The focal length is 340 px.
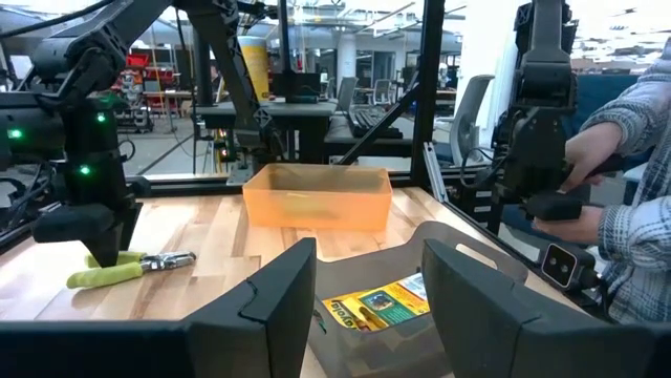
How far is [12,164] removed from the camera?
33.4 centimetres

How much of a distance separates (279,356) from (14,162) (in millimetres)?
414

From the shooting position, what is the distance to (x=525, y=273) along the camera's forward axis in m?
0.420

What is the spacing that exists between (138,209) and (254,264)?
17.3 cm

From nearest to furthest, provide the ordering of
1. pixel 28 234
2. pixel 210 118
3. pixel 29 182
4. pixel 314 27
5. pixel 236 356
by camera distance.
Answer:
pixel 236 356, pixel 29 182, pixel 28 234, pixel 210 118, pixel 314 27

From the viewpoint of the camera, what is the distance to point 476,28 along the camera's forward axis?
3.718 m

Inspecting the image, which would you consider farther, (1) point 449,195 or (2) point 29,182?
(1) point 449,195

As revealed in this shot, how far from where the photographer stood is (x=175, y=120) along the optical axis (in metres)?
4.293

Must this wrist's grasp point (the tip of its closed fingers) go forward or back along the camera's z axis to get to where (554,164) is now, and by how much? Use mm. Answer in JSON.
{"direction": "forward", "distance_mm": 237}

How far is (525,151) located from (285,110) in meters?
0.760

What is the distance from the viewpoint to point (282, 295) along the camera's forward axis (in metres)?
0.068

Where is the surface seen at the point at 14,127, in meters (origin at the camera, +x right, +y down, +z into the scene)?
(-0.309, -0.061, 0.321)

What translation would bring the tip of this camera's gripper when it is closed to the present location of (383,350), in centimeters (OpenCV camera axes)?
(2.4, 10.1, 14.7)

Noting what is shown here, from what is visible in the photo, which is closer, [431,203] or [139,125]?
[431,203]

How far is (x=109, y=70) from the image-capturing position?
377 millimetres

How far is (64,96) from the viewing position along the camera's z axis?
1.136ft

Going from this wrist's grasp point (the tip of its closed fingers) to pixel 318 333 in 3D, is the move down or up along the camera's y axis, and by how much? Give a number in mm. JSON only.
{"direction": "down", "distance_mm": 109}

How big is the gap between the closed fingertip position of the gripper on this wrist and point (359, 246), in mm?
428

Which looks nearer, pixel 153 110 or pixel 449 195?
pixel 449 195

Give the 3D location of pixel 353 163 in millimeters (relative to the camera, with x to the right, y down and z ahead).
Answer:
(38, -69, 825)

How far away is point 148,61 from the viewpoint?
13.143 ft

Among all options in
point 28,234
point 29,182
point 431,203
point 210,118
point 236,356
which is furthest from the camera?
point 210,118

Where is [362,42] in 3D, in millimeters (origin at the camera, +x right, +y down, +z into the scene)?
(282, -1756, 3986)

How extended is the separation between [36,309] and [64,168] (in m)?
0.158

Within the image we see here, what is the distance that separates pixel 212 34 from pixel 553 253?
611 mm

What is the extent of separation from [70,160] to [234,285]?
232 mm

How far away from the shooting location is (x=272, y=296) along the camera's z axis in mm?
67
